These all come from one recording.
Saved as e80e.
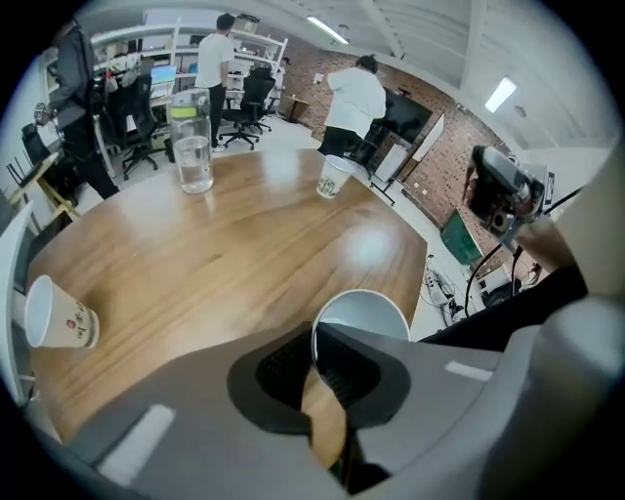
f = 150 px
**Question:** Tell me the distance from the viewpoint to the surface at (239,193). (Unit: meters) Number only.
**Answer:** 0.27

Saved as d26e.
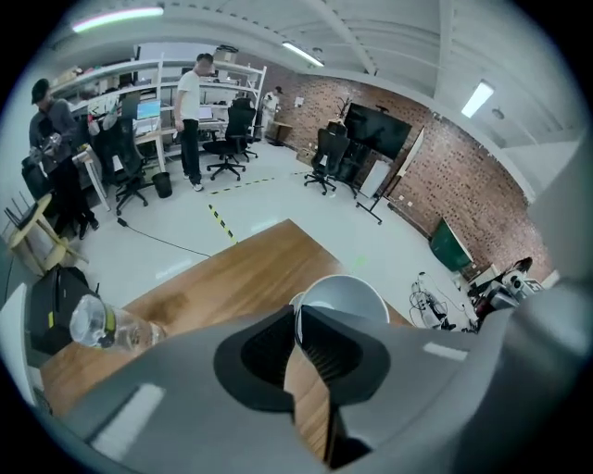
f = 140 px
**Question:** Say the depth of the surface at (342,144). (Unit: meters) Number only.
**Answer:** 1.80

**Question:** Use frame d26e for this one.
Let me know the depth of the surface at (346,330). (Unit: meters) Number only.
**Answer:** 0.07

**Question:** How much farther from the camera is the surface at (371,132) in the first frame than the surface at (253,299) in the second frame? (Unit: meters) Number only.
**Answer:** 2.19

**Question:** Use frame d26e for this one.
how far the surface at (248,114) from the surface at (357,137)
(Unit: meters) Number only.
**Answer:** 2.04

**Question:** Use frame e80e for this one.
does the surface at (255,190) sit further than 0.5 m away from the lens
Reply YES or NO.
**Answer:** NO

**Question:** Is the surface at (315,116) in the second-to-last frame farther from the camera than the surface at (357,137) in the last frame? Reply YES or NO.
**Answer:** YES

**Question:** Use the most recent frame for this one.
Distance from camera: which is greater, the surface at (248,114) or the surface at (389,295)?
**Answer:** surface at (248,114)

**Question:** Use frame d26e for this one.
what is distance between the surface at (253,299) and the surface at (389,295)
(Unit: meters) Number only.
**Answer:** 1.59

